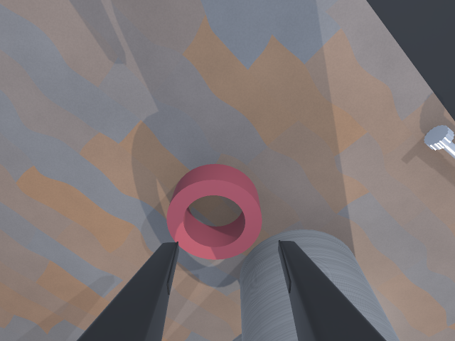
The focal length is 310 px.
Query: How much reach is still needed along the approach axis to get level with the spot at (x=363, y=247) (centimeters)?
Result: about 4.5 centimeters
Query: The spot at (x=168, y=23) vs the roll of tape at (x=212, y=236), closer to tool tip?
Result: the roll of tape
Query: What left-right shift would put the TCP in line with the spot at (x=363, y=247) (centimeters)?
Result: right: 8.3 centimeters
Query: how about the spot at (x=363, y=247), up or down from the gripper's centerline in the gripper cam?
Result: down
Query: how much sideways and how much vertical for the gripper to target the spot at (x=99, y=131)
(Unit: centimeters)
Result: left: 6.6 centimeters and up: 3.8 centimeters
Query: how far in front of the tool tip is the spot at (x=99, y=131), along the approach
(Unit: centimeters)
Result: about 4.5 centimeters
